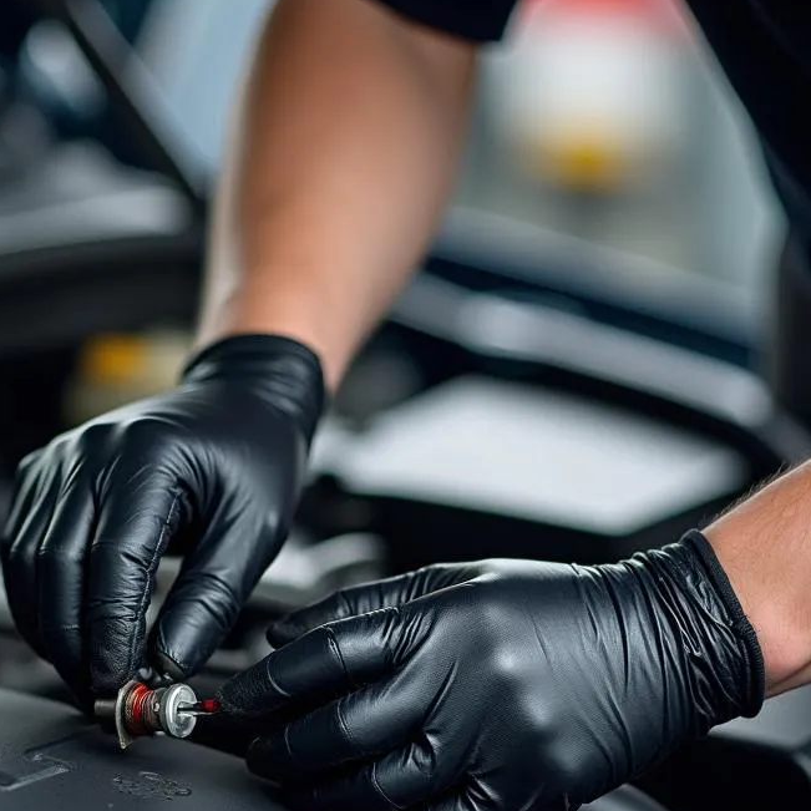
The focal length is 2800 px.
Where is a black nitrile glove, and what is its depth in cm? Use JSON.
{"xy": [496, 690], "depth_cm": 104.1}
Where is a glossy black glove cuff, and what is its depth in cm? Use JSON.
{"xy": [705, 628], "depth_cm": 108.0}
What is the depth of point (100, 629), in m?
1.095
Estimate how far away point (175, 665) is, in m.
1.110
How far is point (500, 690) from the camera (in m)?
1.042
